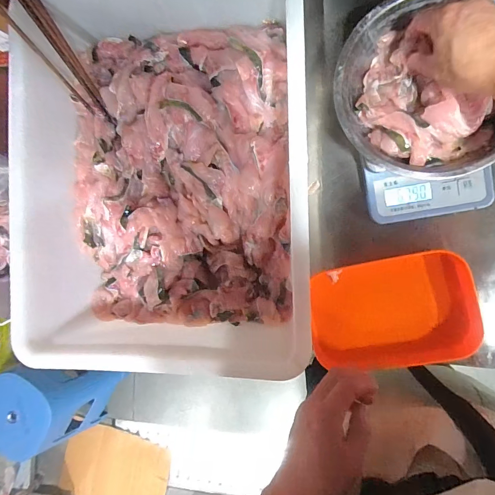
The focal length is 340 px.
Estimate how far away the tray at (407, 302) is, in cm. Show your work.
Opposite edges: (310, 328), (478, 300)
Real span ~ 23.9 cm
Apparent span = sqrt((478 - 310)**2 + (328 - 300)**2) = 170 px
Depth = focal length * real span / apparent span = 340 * 23.9 / 170 = 47.8 cm
